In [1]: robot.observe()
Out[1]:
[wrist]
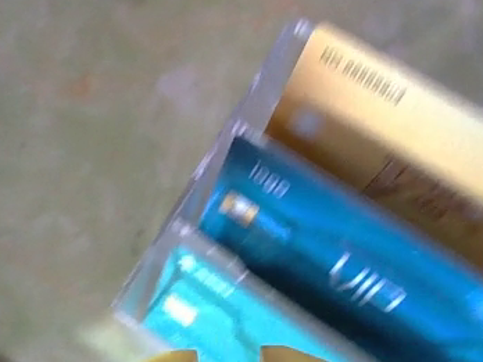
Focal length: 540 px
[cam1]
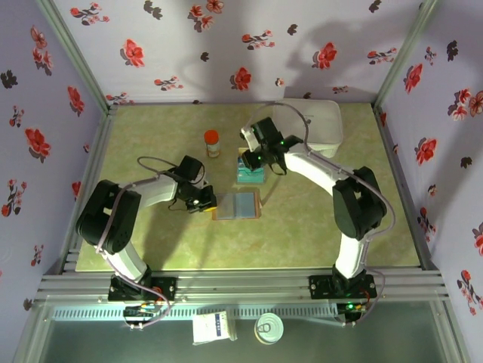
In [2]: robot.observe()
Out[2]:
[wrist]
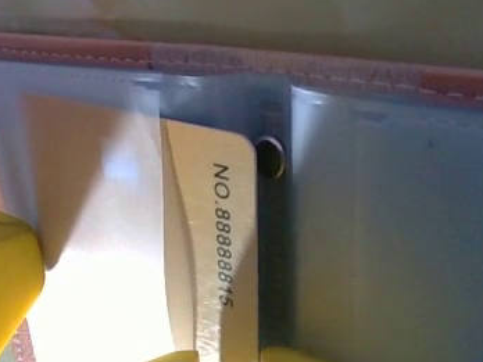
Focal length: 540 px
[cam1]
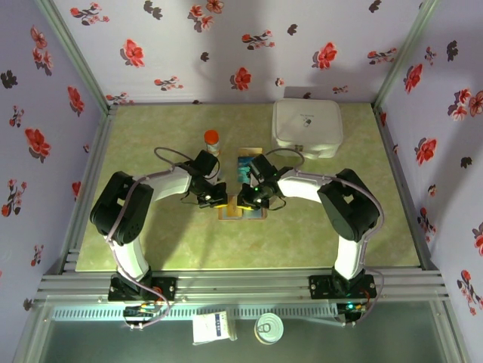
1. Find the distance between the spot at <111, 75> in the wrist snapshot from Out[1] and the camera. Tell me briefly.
Somewhere near 8.8 inches.
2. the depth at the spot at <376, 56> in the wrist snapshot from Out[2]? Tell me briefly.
2.8 inches.
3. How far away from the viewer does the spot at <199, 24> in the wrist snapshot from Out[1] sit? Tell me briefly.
Somewhere near 8.7 inches.
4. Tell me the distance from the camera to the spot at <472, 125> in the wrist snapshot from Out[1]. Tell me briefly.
About 5.5 inches from the camera.
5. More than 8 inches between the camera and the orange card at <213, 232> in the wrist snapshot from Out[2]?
No
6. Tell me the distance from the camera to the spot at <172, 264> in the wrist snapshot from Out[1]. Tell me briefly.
About 6.6 inches.
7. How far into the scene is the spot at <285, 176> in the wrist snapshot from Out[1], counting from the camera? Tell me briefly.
It's roughly 6.0 inches from the lens.
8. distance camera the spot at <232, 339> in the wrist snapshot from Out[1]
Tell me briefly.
Close to 6.8 inches.
